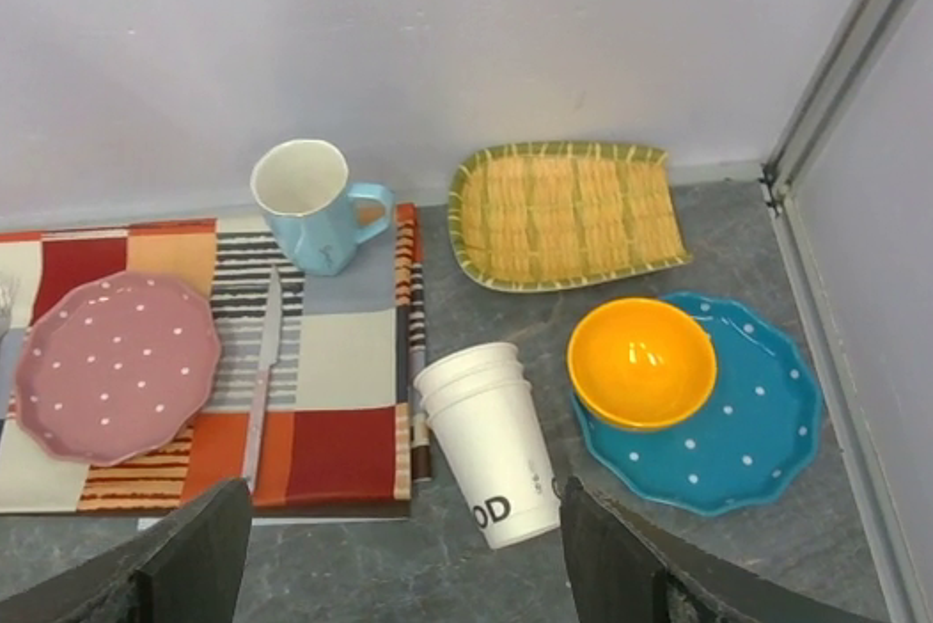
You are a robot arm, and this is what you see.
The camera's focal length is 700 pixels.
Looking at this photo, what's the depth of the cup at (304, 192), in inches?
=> 24.1
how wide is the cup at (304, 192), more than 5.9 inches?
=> No.
